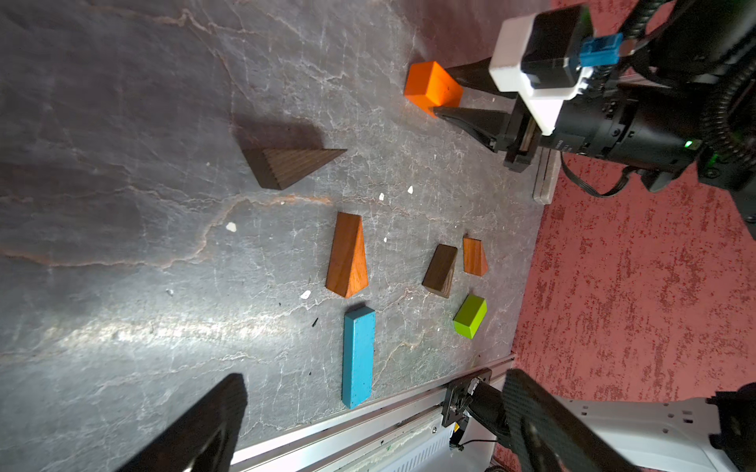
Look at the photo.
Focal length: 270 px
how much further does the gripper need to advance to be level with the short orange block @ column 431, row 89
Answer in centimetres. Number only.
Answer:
22.3
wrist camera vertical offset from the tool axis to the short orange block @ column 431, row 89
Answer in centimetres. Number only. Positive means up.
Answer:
8.9
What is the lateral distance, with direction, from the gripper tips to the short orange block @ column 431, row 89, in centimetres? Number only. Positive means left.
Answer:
-5.4
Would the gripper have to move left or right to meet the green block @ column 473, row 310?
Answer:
right
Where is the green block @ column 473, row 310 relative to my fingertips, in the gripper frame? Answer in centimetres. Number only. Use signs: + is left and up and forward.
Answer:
(-16.3, -21.5, 27.5)
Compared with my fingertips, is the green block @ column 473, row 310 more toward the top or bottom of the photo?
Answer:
top
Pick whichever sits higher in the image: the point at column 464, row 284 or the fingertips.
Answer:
the point at column 464, row 284
